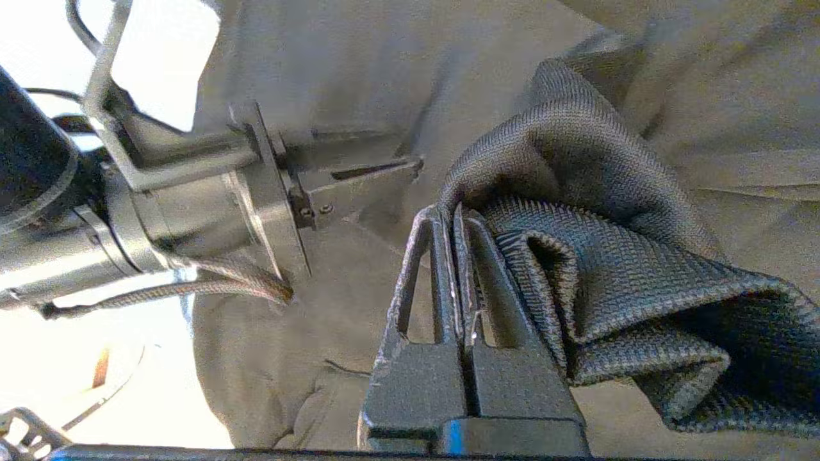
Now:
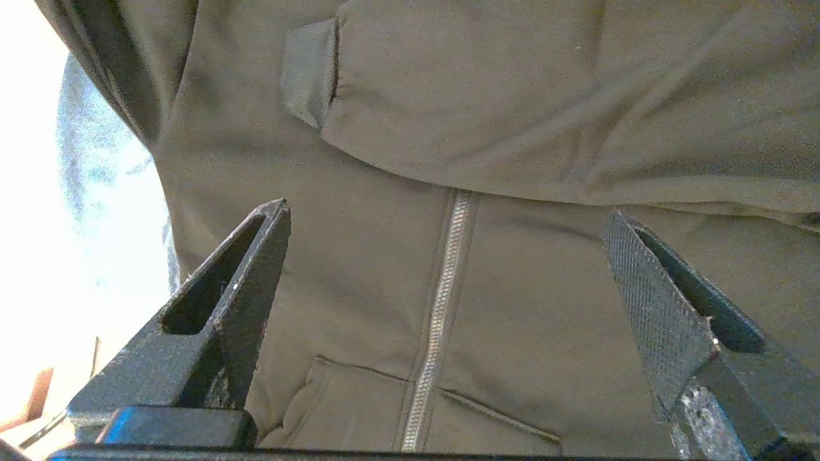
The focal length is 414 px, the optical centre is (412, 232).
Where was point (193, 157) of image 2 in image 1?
hidden
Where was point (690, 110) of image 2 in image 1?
[768, 52]
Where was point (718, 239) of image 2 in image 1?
[802, 225]
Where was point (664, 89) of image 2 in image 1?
[731, 25]
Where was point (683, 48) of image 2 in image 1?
out of view
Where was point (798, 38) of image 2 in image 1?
out of view
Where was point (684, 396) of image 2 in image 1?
on the gripper
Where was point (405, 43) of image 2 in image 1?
out of view
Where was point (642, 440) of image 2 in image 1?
out of view
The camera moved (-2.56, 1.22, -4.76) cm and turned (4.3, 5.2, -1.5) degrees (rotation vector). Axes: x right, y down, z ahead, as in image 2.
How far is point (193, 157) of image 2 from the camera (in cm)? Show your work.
In image 1: hidden, so can't triangulate
Depth by eye ≈ 38.3 cm
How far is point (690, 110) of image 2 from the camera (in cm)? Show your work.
In image 1: (768, 52)
Lens distortion: small
Without the rotation = (768, 52) rotated by (-4.3, -5.2, 1.5) degrees = (703, 107)
Shift in x = 703 − 690 = 13 px
Pixels from centre = 703 − 412 = 291 px
Depth = (focal length × move right − pixels from centre × move ahead) ÷ shift = (414 × (-2.56) − 291 × (-4.76)) ÷ 13 = (-1059.84 − (-1385.16)) ÷ 13 = 325.32 ÷ 13 = 25.0 cm
